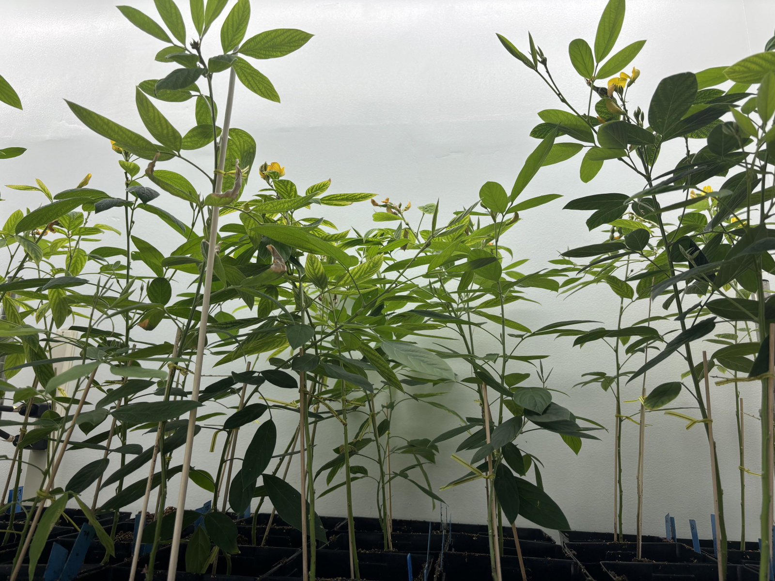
The longest measurement of the lanceolate leaf @ x=274, y=43 is around six centimetres.
Edge to edge, the lanceolate leaf @ x=274, y=43 spans two centimetres.
From the camera's viewpoint, the farther of the thin stick @ x=233, y=443 and the lanceolate leaf @ x=274, y=43 is the thin stick.
A ruler laid along the green leaf @ x=303, y=241 would read about eight centimetres.
